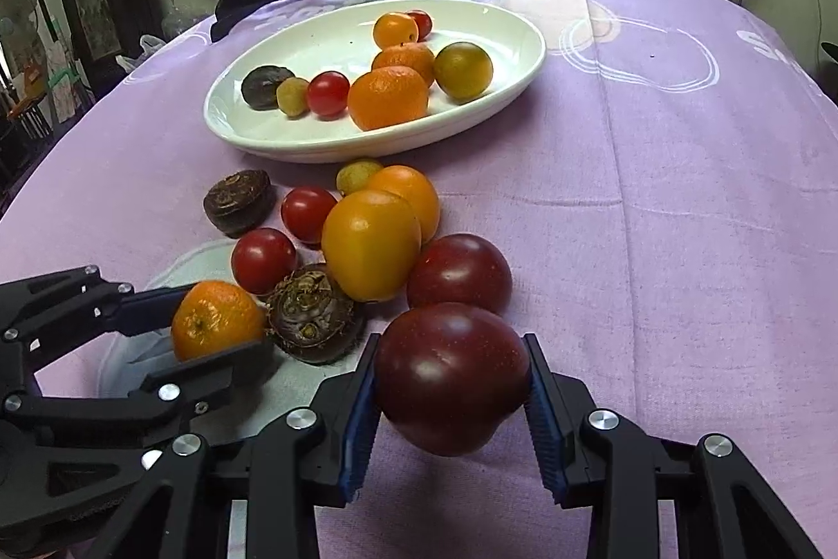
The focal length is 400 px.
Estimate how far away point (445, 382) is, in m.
0.088
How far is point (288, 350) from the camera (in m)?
0.144
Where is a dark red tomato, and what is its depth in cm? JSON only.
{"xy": [452, 376], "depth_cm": 8.8}
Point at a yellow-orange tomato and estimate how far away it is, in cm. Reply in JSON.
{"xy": [372, 244], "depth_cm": 13.4}
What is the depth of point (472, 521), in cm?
10.9
